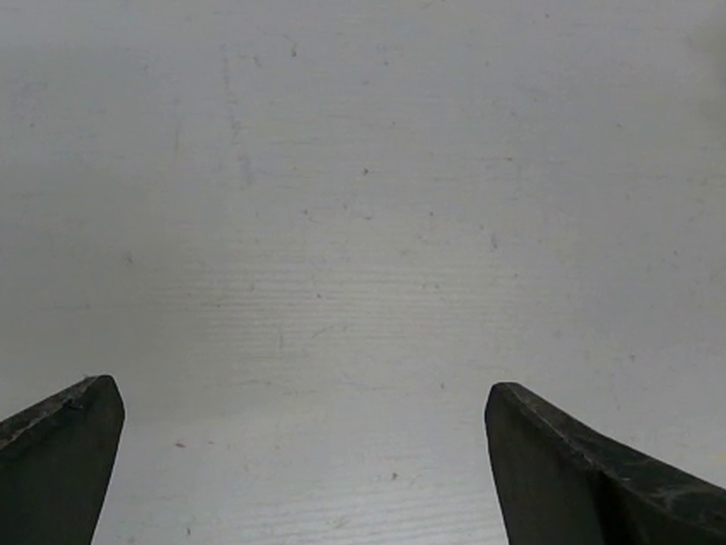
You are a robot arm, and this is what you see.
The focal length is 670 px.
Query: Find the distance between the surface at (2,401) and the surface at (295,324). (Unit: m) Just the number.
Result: 0.124
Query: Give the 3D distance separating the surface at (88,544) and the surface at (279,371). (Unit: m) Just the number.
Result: 0.163
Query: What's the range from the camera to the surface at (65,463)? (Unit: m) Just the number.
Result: 0.116
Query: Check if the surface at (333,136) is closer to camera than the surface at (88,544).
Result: No.
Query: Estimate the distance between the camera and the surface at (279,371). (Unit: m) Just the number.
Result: 0.289
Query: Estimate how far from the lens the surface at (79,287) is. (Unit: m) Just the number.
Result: 0.273
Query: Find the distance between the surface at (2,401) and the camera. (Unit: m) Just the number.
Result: 0.259
